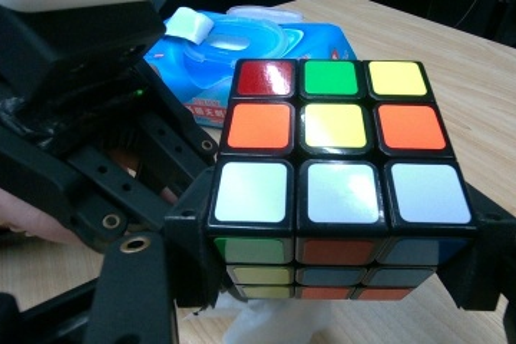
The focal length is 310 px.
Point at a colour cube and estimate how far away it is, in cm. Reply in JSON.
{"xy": [341, 218], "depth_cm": 5.7}
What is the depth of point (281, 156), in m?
0.065
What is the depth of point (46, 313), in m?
0.060
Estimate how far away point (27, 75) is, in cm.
8.6
